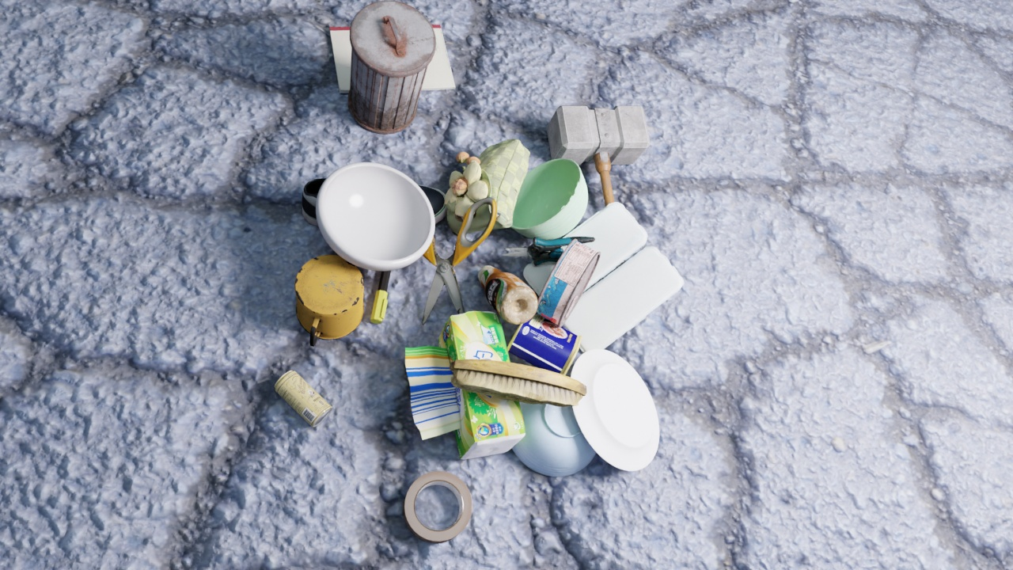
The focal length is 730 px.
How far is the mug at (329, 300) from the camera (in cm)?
106.2
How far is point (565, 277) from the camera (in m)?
1.079
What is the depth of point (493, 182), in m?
1.127
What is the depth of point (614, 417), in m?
1.072
